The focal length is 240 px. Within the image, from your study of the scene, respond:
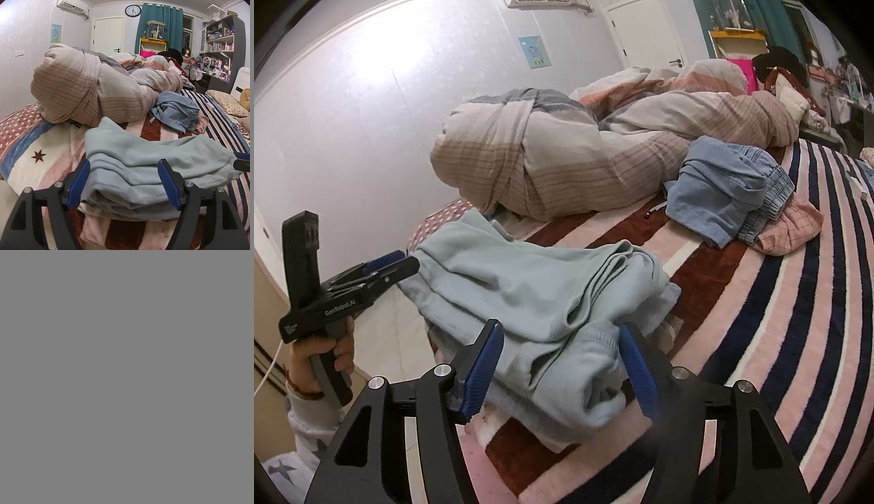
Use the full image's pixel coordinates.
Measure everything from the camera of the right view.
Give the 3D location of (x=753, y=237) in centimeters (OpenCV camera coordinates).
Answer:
(29.6, -4.1, 27.0)

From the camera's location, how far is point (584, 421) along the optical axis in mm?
96

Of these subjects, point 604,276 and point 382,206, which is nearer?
point 604,276

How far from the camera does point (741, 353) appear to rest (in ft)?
0.60

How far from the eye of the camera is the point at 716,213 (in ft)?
1.04

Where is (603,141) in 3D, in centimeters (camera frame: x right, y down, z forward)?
(8.2, -22.4, 38.8)

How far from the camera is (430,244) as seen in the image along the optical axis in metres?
0.27

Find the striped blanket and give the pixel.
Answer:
(796, 310)

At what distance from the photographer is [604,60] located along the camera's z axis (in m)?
2.15

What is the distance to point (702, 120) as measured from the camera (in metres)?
0.42

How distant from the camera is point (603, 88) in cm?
50.5

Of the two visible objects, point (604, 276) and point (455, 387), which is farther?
point (604, 276)

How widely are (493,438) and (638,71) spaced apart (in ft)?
2.84

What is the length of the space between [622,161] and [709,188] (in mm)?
166

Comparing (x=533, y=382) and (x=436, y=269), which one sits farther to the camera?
(x=436, y=269)

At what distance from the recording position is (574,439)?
0.14 metres

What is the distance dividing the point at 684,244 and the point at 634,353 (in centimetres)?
30.4

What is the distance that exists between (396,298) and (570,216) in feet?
5.73
